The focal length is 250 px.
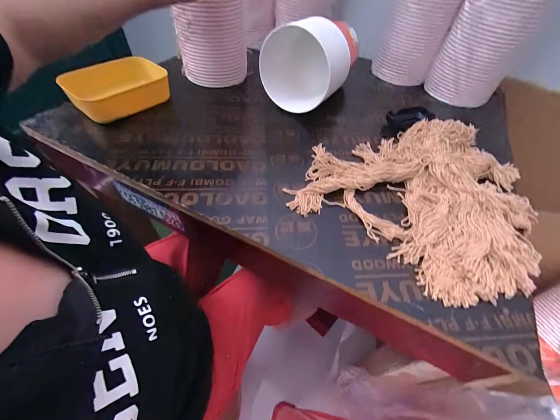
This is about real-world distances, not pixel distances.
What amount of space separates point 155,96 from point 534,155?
3.498 ft

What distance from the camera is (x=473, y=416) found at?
42.4 centimetres

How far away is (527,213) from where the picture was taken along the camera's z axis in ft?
1.37

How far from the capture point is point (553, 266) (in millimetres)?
825

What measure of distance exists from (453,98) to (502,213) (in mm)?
485

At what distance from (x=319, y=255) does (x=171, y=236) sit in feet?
1.40

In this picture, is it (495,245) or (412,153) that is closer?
(495,245)

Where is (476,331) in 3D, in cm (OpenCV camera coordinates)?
(23.4, 14.5, 29.7)

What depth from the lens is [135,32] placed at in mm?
637

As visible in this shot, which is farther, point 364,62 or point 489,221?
point 364,62

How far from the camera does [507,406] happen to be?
1.304 feet

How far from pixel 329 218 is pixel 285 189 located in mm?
93

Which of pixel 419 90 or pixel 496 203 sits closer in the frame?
pixel 496 203

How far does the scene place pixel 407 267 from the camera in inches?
13.77

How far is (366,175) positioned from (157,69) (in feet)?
1.79

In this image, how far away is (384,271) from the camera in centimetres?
34.4

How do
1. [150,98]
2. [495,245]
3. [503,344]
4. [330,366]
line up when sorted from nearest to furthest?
[503,344]
[495,245]
[150,98]
[330,366]

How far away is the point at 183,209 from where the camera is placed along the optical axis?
1.330 feet

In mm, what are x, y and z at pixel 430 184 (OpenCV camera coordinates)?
(253, -42, 419)

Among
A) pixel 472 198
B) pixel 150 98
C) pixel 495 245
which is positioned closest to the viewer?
pixel 495 245

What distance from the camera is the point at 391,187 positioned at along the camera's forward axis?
454 millimetres

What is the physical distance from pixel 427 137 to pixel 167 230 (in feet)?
2.01

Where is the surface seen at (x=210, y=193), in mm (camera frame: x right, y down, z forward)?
(-118, -28, 425)
